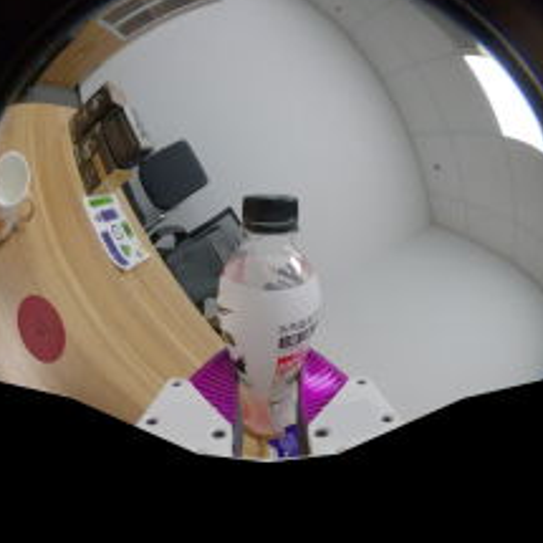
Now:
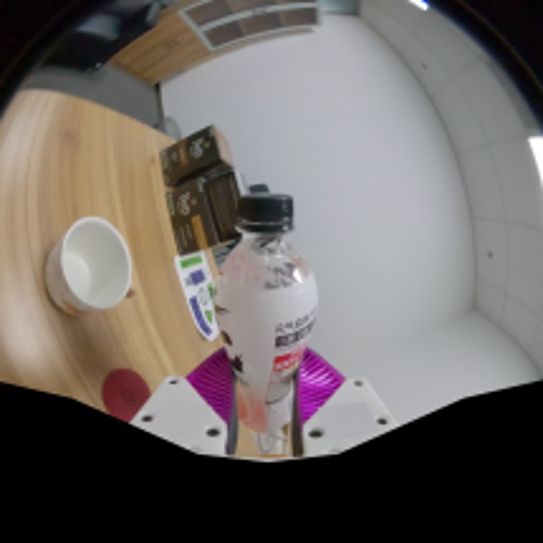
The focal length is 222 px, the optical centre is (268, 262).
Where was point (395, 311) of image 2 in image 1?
[346, 235]
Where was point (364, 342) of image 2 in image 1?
[323, 272]
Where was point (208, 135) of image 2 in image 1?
[103, 90]
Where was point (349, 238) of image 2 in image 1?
[279, 171]
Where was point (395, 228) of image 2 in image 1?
[325, 153]
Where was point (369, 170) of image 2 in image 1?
[287, 104]
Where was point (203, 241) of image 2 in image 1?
[103, 173]
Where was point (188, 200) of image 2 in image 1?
[89, 145]
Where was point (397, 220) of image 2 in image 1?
[326, 146]
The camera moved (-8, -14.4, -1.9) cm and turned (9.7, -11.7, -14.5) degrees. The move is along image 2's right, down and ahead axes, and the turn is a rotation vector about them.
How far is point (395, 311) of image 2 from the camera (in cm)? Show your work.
Same point in image 1: (346, 235)
Lens distortion: too large to triangulate
Depth by eye ~ 162.4 cm
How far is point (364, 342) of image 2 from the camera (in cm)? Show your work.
Same point in image 1: (323, 272)
Lens distortion: too large to triangulate
Depth by eye ~ 170.6 cm
